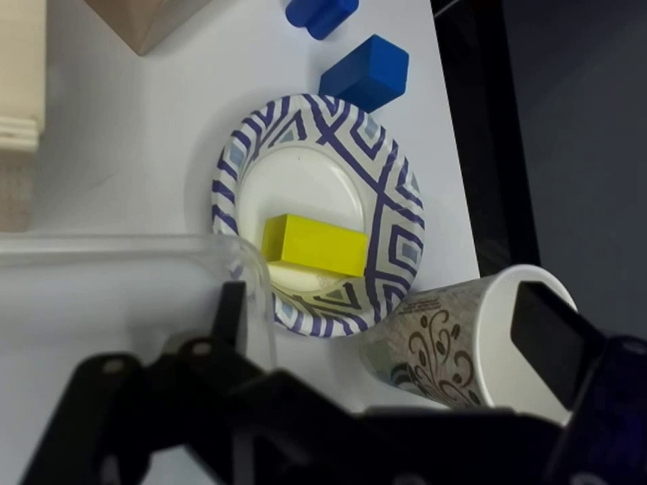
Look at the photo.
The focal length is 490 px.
1. Please work out how wide the yellow block at <316, 244> is. In centimeters, please.
Approximately 2.8 cm
2. Okay, and how long is the yellow block at <316, 244>? In centimeters, please.
Approximately 6.6 cm
